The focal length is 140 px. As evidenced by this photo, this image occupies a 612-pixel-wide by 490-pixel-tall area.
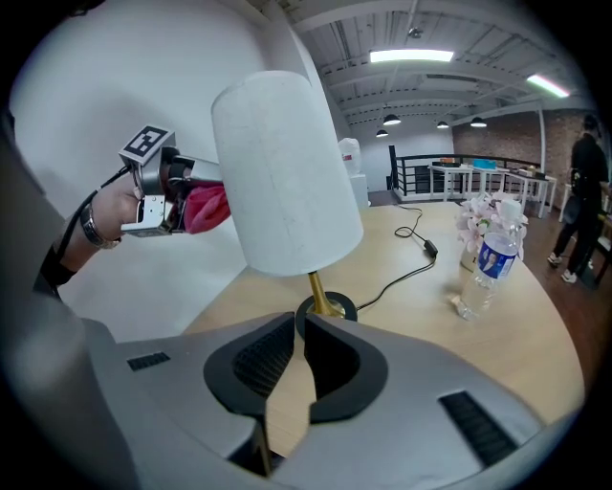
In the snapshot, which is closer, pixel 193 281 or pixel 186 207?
pixel 186 207

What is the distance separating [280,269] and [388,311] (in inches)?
11.29

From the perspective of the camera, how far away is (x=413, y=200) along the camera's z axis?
9.260 ft

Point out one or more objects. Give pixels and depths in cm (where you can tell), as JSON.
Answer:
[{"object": "cloth", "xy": [206, 210], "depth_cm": 15.1}, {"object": "shade", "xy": [282, 177]}]

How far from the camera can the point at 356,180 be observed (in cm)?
165.8

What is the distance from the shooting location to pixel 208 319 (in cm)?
39.1

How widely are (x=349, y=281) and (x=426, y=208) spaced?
0.682m

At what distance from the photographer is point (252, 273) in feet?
1.877

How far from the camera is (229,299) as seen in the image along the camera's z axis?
0.460 metres

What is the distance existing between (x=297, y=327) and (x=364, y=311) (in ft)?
0.526

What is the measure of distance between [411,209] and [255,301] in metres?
0.886

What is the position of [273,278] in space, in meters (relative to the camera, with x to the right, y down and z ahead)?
(-0.107, 0.135, 0.507)

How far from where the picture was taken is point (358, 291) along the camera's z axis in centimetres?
36.0

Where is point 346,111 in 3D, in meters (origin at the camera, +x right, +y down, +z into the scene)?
(1.516, -4.487, 3.847)

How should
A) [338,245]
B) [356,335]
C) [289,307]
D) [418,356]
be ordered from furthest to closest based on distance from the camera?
[289,307], [338,245], [356,335], [418,356]

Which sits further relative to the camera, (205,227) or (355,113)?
(355,113)

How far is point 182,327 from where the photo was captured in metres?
0.343

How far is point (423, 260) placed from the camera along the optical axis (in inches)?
14.45
